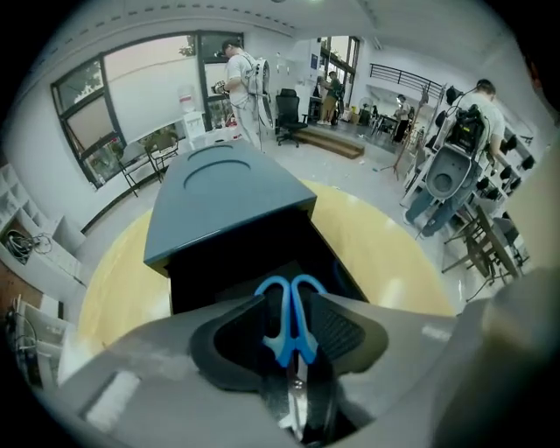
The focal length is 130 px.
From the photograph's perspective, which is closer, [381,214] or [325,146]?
[381,214]

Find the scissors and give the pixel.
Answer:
[282, 337]

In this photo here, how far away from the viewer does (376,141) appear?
8.305 feet

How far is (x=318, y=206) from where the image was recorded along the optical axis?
229mm

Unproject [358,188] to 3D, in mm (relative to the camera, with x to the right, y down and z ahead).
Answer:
(984, -530, 1591)

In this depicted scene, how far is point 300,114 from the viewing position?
2.426m

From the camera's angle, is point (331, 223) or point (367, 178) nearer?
point (331, 223)

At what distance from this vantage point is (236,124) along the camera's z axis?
222.9 cm

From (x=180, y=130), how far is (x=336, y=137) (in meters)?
3.234

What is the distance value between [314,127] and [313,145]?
0.732 m

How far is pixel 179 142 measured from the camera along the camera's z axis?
1764 millimetres

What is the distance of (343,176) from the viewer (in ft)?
5.778

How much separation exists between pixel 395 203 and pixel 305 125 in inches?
83.56

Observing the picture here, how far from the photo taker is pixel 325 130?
2.634 m

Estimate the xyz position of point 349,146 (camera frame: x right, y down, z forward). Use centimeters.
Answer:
(135.9, -170.4, 234.0)

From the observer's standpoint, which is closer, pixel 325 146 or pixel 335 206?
pixel 335 206

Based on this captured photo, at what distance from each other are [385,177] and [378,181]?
0.348m

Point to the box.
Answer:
(223, 188)

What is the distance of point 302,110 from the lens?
2453mm
